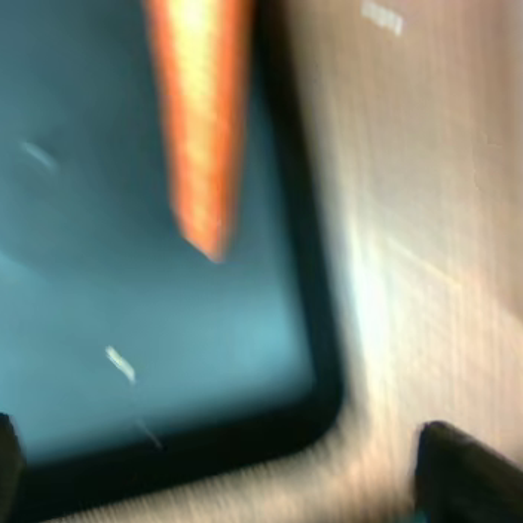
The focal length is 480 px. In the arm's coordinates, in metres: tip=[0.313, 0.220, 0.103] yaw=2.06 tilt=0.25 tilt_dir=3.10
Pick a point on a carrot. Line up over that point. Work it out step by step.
Carrot: pixel (198, 31)
Going straight down, the gripper lands at: (183, 289)
Error right in the picture: about 0.005 m
Error up in the picture: about 0.092 m
Picture right, in the arm's axes = (cos(yaw), sin(yaw)) = (cos(2.06), sin(2.06)) = (-0.470, 0.883)
Picture up, in the arm's axes = (-sin(yaw), cos(yaw)) = (-0.883, -0.470)
Move = error right * picture right + error up * picture up = 0.005 * (-0.470, 0.883) + 0.092 * (-0.883, -0.470) = (-0.084, -0.039) m
Target = tip + move = (0.313, 0.220) + (-0.084, -0.039) = (0.229, 0.181) m
Length of the move = sqrt((-0.084)^2 + (-0.039)^2) = 0.093 m
Lined up before the move (within 0.02 m)? 0.093 >= 0.02, so no
